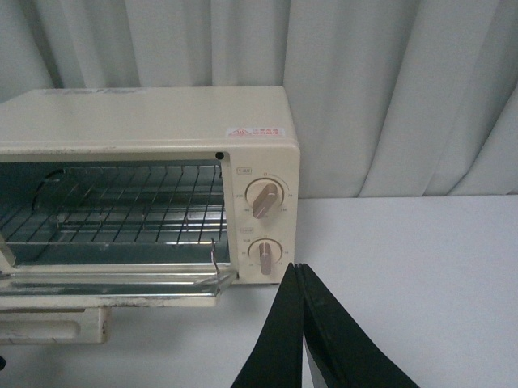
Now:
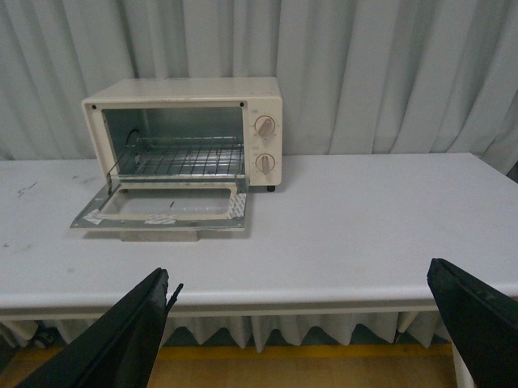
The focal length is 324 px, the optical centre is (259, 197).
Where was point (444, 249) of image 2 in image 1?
[458, 250]
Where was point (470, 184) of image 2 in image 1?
hidden
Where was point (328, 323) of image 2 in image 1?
hidden
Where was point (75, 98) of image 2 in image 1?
hidden
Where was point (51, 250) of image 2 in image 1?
hidden
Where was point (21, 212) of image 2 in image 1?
hidden
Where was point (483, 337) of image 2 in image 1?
on the gripper
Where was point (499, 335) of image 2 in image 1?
on the gripper
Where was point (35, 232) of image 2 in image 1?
hidden
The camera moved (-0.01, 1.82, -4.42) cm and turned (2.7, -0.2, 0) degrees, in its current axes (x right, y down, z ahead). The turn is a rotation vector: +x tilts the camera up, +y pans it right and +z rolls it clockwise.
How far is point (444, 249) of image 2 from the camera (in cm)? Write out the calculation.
Same point in image 1: (458, 250)
Lens distortion: small
With the camera's turn undone = (458, 250) rotated by (-2.7, 0.2, 0) degrees = (461, 266)
Shift in x = 461 − 444 = 17 px
Pixels from centre = 461 − 259 = 202 px
Depth = (focal length × move right − pixels from centre × move ahead) ÷ shift = (324 × (-0.01) − 202 × (-4.42)) ÷ 17 = (-3.24 − (-892.84)) ÷ 17 = 889.6 ÷ 17 = 52.3 cm
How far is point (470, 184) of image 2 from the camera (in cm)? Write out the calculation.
Same point in image 1: hidden, so can't triangulate
Depth ≈ 73.3 cm
